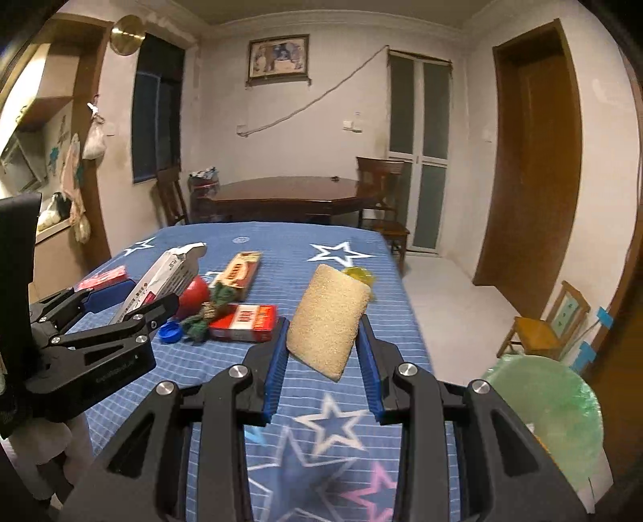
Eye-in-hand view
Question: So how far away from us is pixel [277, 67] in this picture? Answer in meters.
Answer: 1.709 meters

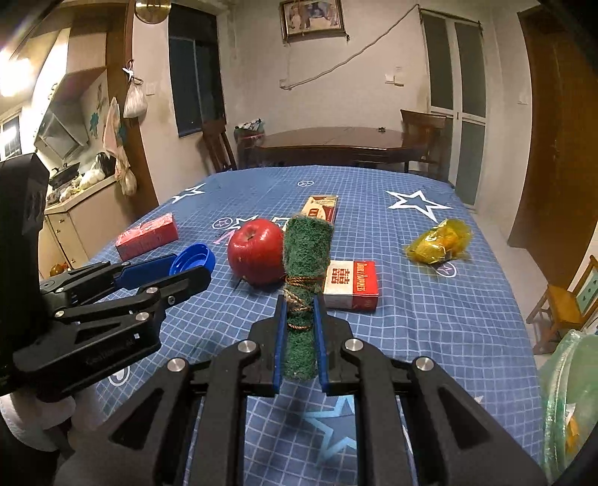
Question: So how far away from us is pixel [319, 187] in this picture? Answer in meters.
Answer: 0.533 meters

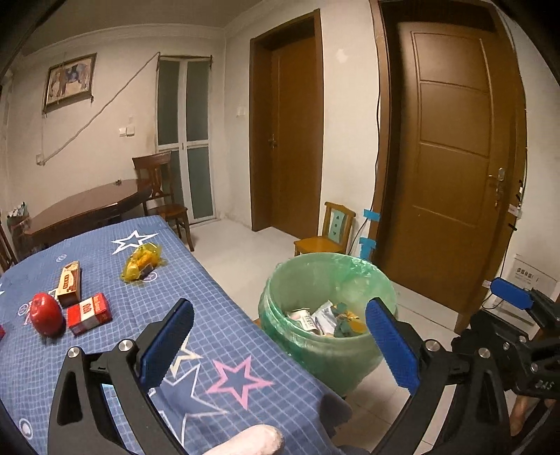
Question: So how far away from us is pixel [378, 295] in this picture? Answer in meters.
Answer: 0.371 meters

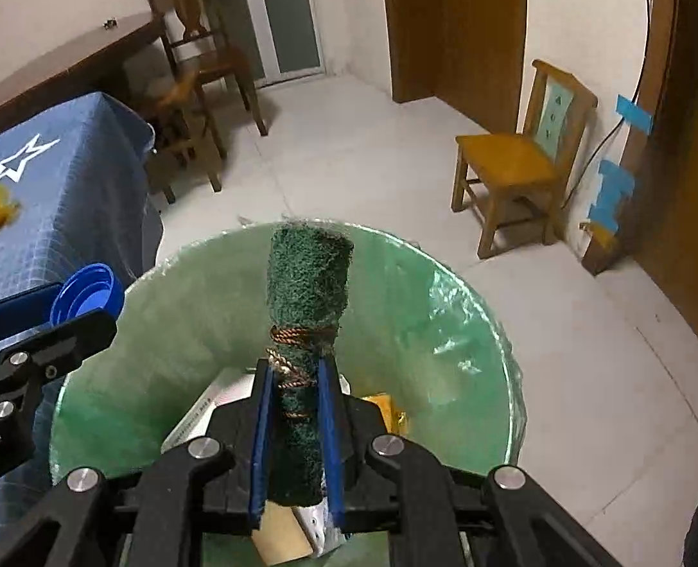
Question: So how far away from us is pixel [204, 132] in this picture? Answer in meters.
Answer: 1.441 meters

